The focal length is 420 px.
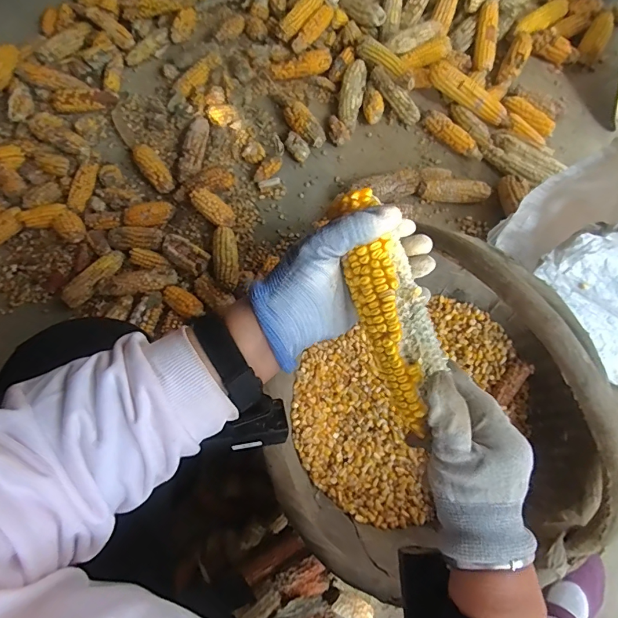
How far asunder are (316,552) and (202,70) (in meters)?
0.97

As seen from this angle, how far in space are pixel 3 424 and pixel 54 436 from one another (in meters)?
0.03

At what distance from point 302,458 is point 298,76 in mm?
807

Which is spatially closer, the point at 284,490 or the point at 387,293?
the point at 387,293

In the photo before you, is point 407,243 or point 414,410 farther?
point 407,243

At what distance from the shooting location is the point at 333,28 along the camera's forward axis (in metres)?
0.95

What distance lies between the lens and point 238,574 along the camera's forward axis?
1.890ft

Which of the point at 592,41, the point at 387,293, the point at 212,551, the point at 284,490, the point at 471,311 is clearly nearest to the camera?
the point at 387,293

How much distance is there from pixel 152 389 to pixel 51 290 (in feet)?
2.29

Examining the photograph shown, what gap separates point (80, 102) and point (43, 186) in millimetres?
234

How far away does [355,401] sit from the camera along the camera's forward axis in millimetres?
648

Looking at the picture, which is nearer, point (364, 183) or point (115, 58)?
point (364, 183)

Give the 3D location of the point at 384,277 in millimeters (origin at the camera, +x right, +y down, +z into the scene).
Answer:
(53, -22, 296)

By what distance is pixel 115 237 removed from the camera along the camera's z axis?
807 mm

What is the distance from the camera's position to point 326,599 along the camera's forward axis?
1.981 ft

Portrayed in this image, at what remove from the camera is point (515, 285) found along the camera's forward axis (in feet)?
1.10

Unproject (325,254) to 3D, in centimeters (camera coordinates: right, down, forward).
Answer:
(1.1, -3.8, 28.8)

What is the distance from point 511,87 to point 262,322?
2.947ft

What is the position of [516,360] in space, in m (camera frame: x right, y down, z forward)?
(0.319, 0.079, 0.642)

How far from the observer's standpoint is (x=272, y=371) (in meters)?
0.31

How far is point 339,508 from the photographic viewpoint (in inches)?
23.01

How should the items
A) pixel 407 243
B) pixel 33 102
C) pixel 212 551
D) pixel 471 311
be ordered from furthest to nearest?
1. pixel 33 102
2. pixel 471 311
3. pixel 212 551
4. pixel 407 243

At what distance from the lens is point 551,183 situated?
2.251 ft
